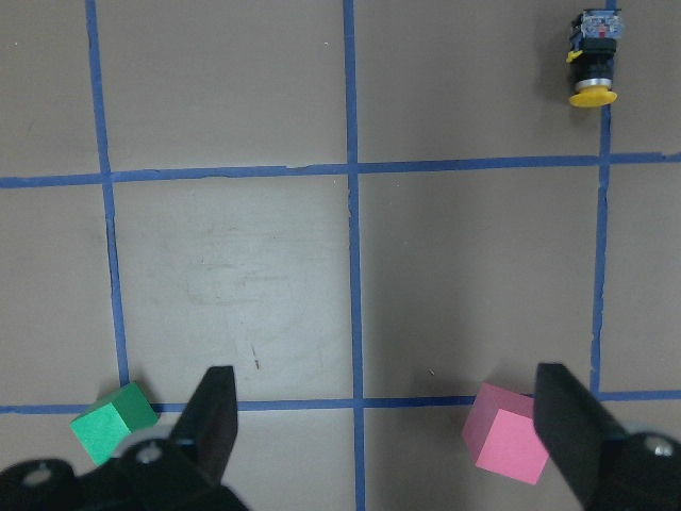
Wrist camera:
[request] Estimate how far from the lens point (x=166, y=201) is.
[reply] 479mm
[request] what is distance of point (x=225, y=326) to the camera
[reply] 496mm
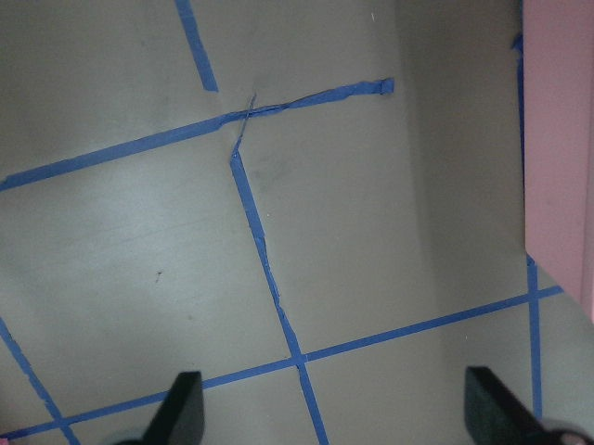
[request] Estimate how far from the lens point (x=570, y=116) is.
[reply] 287mm
[request] what is distance of point (x=187, y=74) to the camera
[reply] 315mm
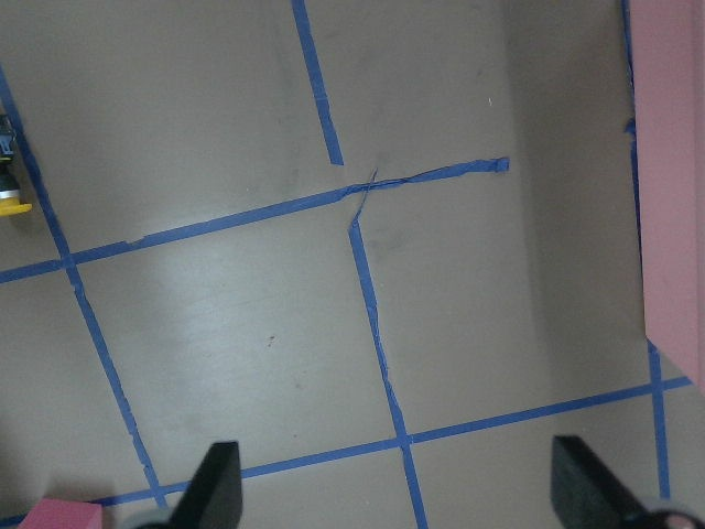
[request] Estimate how far from the lens point (x=358, y=337) is.
[reply] 449mm
[request] what is distance of point (x=636, y=177) to the camera
[reply] 414mm
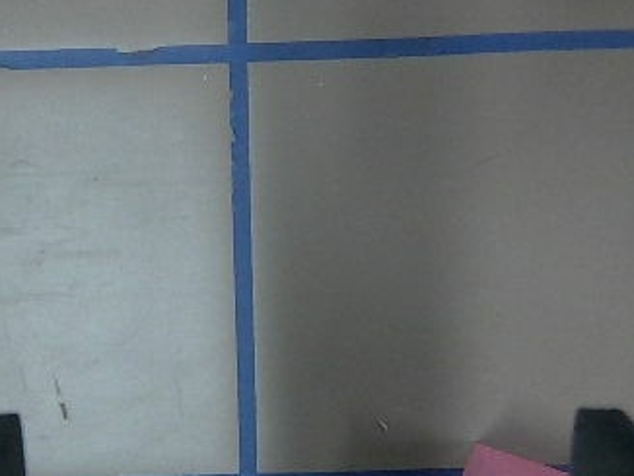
[request] Estimate how far from the lens point (x=286, y=455) is.
[reply] 507mm
[request] what is distance of point (x=366, y=399) to the camera
[reply] 505mm
